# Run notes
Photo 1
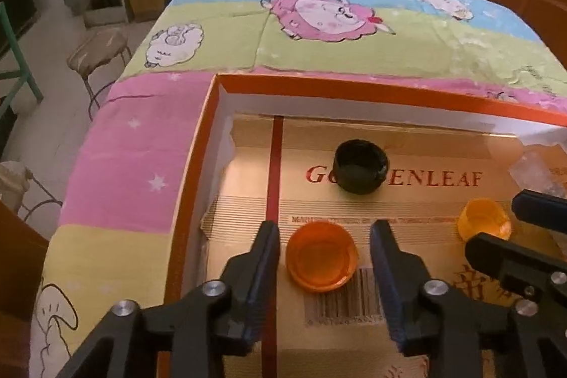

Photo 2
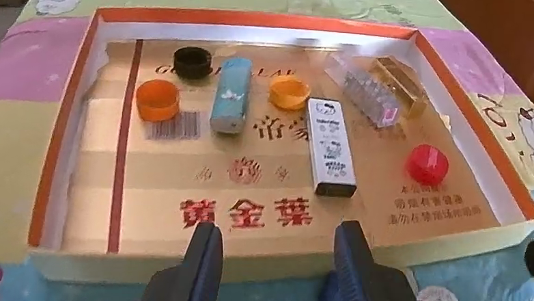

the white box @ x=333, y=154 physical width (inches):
1.1
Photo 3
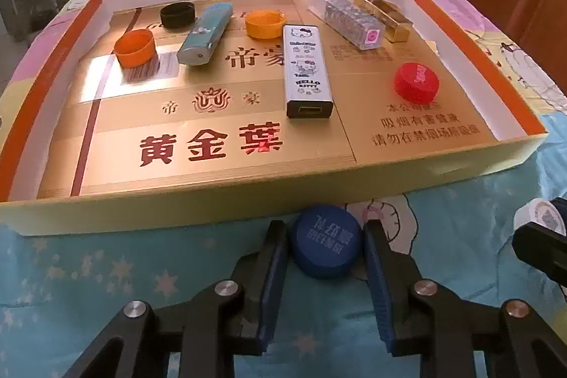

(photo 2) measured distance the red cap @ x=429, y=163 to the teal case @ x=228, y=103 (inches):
5.7
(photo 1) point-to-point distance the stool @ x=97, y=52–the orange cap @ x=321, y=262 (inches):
42.9
